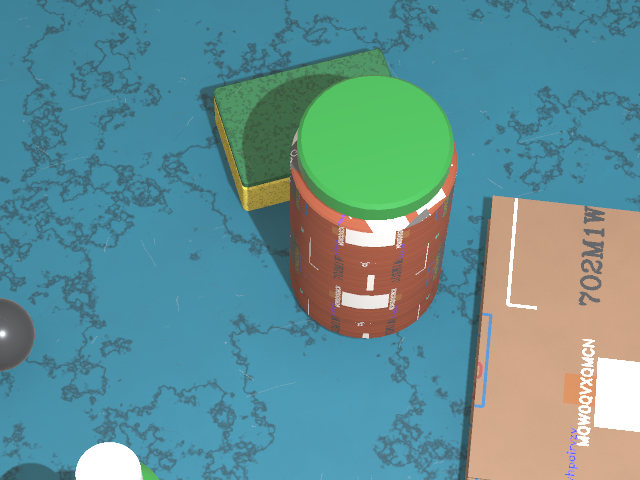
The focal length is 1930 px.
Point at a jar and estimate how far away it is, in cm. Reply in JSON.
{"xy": [370, 204], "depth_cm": 93.5}
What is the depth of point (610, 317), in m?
1.044
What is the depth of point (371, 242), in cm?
95.9
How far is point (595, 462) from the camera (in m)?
1.005
